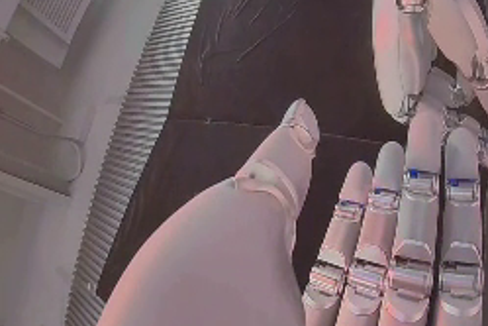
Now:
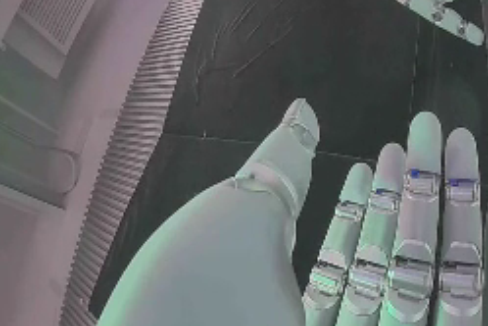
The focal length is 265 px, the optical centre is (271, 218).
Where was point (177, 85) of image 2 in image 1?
[181, 70]
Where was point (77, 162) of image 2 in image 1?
[82, 149]
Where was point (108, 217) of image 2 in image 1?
[115, 203]
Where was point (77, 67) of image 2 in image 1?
[80, 56]
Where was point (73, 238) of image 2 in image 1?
[79, 225]
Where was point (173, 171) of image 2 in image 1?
[178, 155]
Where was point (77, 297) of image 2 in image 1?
[85, 282]
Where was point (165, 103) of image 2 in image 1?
[169, 88]
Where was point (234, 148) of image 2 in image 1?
[238, 131]
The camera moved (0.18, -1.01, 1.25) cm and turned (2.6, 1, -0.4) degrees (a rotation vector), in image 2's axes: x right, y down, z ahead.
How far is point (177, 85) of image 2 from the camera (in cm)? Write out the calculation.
Same point in image 1: (181, 70)
Lens distortion: too large to triangulate
Depth ≈ 121.5 cm
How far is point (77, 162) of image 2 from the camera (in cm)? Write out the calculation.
Same point in image 1: (82, 149)
Lens distortion: too large to triangulate
Depth ≈ 146.6 cm
